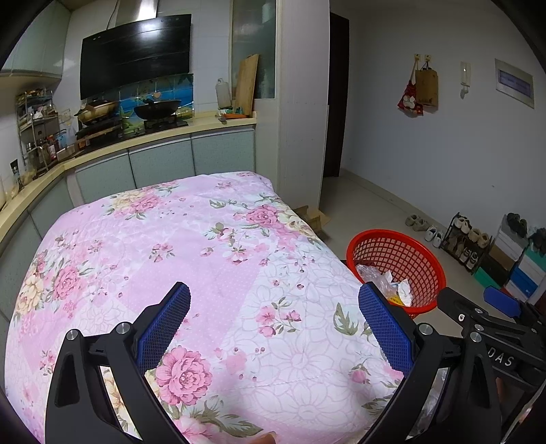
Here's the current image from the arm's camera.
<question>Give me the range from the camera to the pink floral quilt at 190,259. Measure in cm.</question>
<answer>Approx. 30.7 centimeters</answer>
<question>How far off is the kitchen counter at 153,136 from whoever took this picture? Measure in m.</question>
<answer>Approx. 0.911 meters</answer>
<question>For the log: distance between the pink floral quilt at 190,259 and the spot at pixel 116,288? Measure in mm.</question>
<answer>Approx. 132 millimeters</answer>
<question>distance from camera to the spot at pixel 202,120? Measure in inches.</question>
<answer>Approx. 47.3 inches</answer>
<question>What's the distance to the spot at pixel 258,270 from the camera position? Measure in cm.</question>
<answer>Approx. 29.1 centimeters</answer>
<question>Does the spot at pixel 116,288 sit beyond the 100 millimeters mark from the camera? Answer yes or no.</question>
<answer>Yes</answer>
